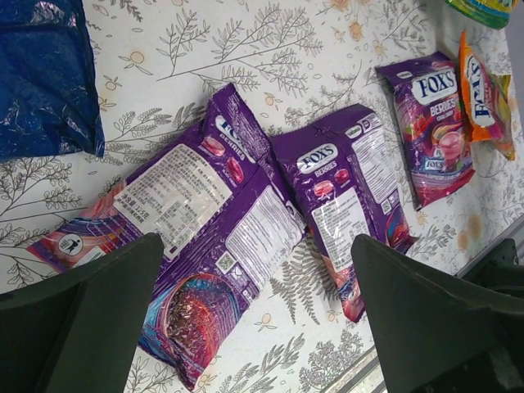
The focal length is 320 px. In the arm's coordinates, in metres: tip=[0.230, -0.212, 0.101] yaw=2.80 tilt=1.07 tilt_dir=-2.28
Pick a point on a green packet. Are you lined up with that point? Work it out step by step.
Green packet: at (492, 12)
Where the gripper would land if lowered vertically: (204, 237)
Offset right in the image ≈ 0.348 m
Offset up in the image ≈ 0.264 m
Image right, in the arm's axes = (cos(yaw), sin(yaw)) = (cos(2.80), sin(2.80)) = (-0.942, 0.335)
Image up, in the arm's axes = (-sin(yaw), cos(yaw)) = (-0.335, -0.942)
Move = offset right × image right + offset up × image up = 0.348 × (-0.942, 0.335) + 0.264 × (-0.335, -0.942) = (-0.416, -0.132) m
New position = tip + move = (0.230, -0.212) + (-0.416, -0.132) = (-0.186, -0.344) m
Length of the move = √((-0.416)² + (-0.132)²) = 0.436 m
Lined up (within 0.02 m)? 0.436 ≥ 0.02, so no
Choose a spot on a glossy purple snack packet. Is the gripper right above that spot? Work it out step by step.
Glossy purple snack packet: at (211, 192)
Where the gripper would land if lowered vertically: (204, 237)
Offset right in the image ≈ 0.005 m
Offset up in the image ≈ 0.028 m
Image right, in the arm's axes = (cos(yaw), sin(yaw)) = (cos(2.80), sin(2.80)) = (-0.942, 0.335)
Image up, in the arm's axes = (-sin(yaw), cos(yaw)) = (-0.335, -0.942)
Move = offset right × image right + offset up × image up = 0.005 × (-0.942, 0.335) + 0.028 × (-0.335, -0.942) = (-0.014, -0.025) m
New position = tip + move = (0.230, -0.212) + (-0.014, -0.025) = (0.216, -0.237) m
Length of the move = √((-0.014)² + (-0.025)²) = 0.029 m
Lined up (within 0.02 m)? 0.029 ≥ 0.02, so no
